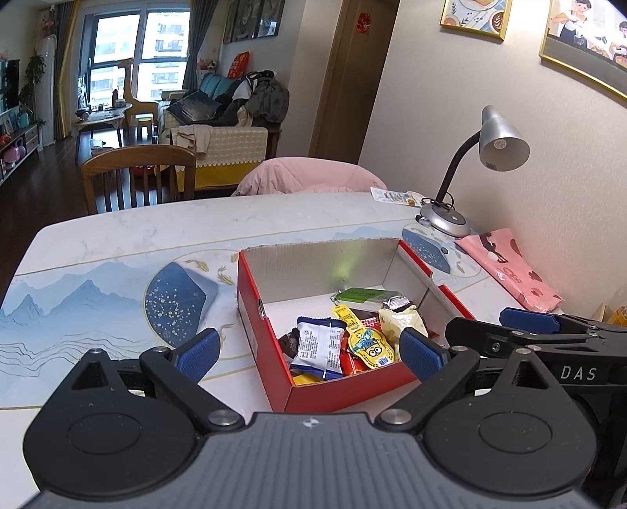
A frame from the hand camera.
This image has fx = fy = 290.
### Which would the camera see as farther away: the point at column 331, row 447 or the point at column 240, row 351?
the point at column 240, row 351

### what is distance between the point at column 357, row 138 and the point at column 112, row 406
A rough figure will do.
approx. 281 centimeters

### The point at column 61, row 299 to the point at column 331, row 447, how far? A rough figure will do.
approx. 52 centimeters

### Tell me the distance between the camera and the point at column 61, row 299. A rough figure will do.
approx. 35 centimeters

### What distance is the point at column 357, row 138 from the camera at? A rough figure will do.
approx. 256 centimeters

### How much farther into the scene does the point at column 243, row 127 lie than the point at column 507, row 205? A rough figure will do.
approx. 113 centimeters

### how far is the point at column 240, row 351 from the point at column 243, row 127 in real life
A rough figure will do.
approx. 194 centimeters

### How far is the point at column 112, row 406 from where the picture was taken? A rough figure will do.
approx. 5 centimeters

